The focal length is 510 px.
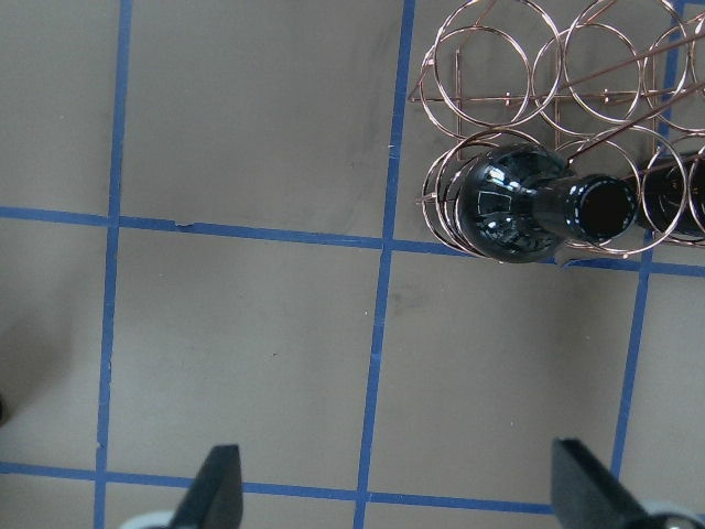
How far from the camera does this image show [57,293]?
18.05 inches

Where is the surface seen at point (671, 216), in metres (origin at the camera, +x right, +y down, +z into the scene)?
(0.237, -0.034, 0.384)

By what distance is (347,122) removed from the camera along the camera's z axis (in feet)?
1.47

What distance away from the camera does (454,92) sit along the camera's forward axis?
1.471 ft

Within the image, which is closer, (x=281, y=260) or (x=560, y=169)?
(x=560, y=169)

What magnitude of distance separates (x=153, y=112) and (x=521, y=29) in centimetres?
33.0

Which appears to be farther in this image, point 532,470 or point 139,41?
point 532,470

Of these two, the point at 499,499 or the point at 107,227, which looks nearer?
the point at 107,227

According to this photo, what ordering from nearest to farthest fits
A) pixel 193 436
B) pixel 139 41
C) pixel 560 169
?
1. pixel 560 169
2. pixel 139 41
3. pixel 193 436

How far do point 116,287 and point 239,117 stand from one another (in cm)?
18.9

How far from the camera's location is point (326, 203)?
0.46 meters

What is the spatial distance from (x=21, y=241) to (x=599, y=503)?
49.7cm

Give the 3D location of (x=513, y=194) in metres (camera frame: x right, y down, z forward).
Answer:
(0.085, -0.037, 0.279)

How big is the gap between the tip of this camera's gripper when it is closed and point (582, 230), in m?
0.12

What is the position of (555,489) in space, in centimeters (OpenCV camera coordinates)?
(5.5, 6.4, 14.3)

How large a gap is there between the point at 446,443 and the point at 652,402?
7.78 inches

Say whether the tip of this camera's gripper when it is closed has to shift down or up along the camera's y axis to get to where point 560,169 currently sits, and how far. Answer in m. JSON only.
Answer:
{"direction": "up", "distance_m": 0.112}

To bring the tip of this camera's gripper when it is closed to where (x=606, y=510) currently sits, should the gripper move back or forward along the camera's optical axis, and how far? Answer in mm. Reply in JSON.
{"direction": "back", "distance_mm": 46}

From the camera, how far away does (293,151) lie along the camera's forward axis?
450mm

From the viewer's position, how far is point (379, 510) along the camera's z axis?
1.584 ft

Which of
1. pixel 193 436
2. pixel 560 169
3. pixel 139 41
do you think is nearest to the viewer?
pixel 560 169

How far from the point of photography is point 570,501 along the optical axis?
0.13m

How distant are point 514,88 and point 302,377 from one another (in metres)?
0.32

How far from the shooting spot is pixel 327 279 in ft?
1.51

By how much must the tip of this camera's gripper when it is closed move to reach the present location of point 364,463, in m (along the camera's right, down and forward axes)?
(-0.006, 0.130, 0.319)

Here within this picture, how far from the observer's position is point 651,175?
0.41 metres

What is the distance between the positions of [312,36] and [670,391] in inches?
18.16
